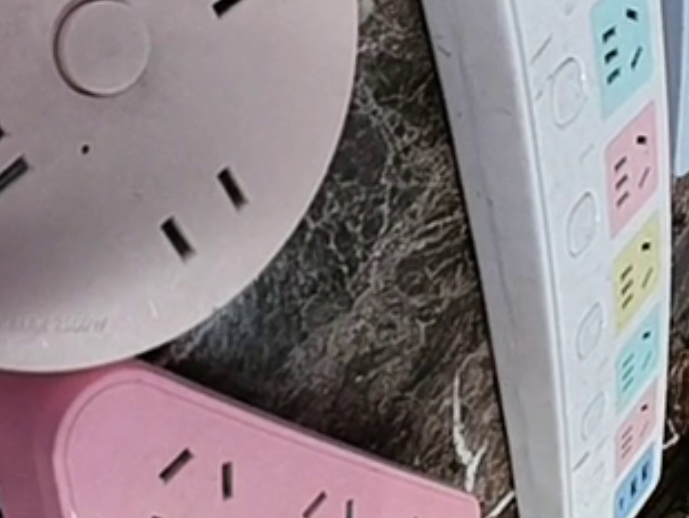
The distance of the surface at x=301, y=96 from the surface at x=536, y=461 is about 18.7 cm.
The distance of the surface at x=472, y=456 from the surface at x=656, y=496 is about 26.4 cm.
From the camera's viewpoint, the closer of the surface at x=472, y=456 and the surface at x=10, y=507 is the surface at x=10, y=507.
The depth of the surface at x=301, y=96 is 12.9 cm.
